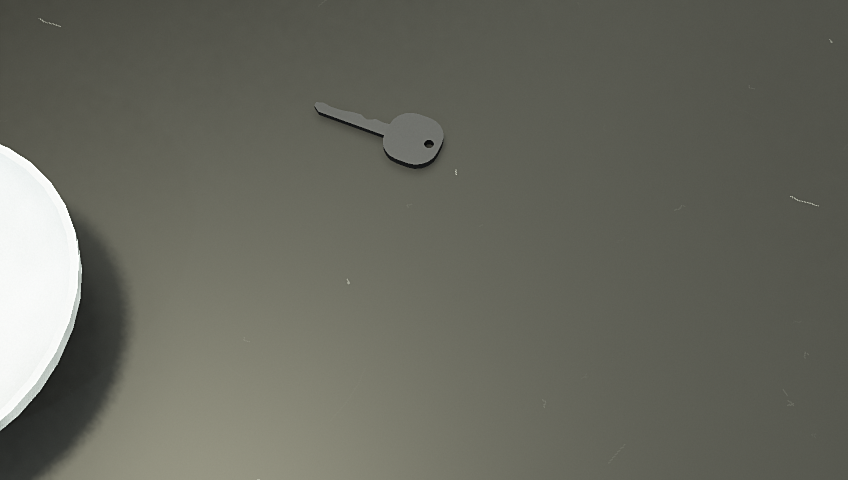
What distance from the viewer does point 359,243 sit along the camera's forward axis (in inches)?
15.91

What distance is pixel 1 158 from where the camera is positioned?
38.4 centimetres

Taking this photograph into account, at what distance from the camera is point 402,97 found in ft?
1.426

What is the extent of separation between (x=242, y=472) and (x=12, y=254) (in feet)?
0.417

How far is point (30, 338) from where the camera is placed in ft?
1.252

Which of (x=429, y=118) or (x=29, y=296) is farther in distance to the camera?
(x=429, y=118)

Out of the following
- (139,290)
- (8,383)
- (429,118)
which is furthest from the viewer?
(429,118)

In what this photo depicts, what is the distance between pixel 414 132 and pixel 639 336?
12.3 centimetres

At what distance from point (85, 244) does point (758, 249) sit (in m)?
0.266

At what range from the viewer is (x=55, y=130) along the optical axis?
1.411 feet

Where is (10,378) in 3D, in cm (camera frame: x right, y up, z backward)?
(-15.2, -5.1, -37.4)

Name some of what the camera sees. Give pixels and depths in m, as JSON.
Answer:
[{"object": "key", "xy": [396, 134], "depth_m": 0.422}]

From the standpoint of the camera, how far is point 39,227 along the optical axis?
0.391 meters

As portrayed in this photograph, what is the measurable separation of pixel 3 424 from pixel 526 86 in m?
0.243

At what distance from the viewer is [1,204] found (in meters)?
0.398

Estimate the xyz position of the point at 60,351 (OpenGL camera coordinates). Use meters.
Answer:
(-0.125, -0.038, -0.351)

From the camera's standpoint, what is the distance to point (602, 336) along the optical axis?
0.385m

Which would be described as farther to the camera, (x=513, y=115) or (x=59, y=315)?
(x=513, y=115)
